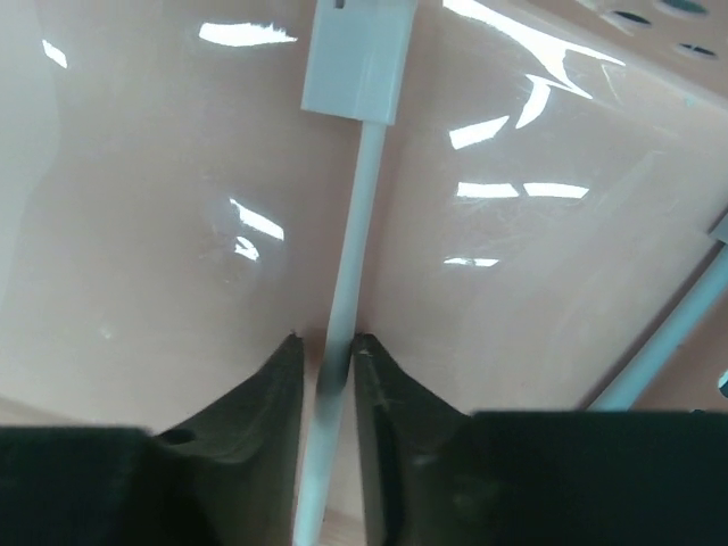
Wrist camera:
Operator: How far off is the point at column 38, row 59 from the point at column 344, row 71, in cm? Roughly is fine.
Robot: 8
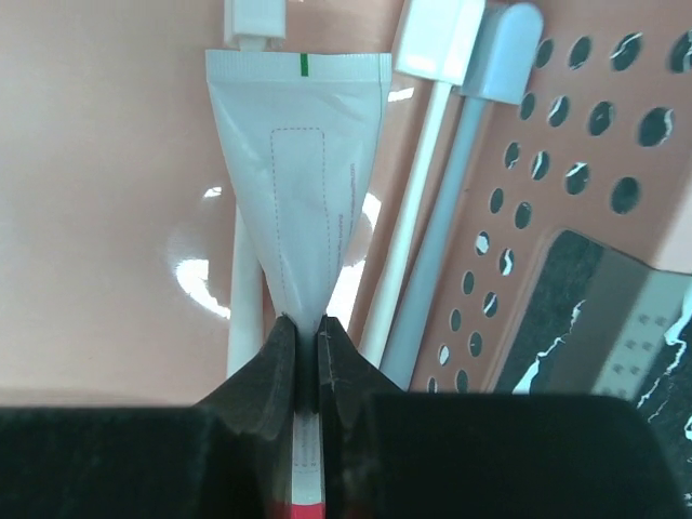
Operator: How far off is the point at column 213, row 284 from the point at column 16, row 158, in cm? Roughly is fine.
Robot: 8
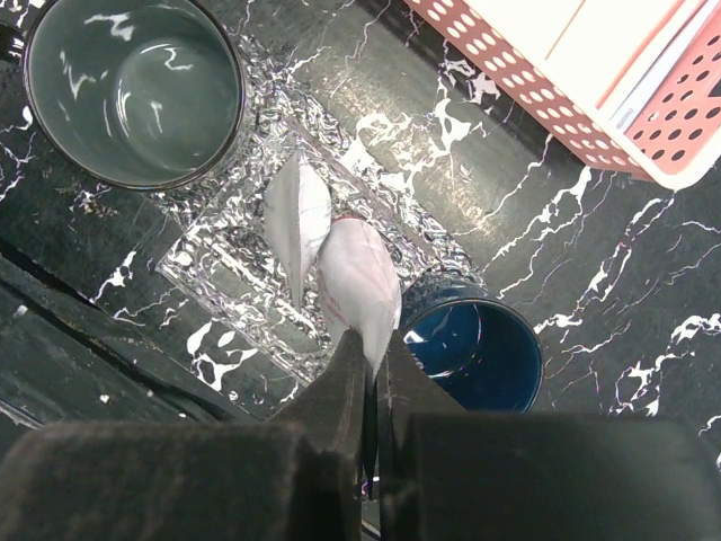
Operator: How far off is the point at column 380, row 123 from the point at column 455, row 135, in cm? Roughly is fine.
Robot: 5
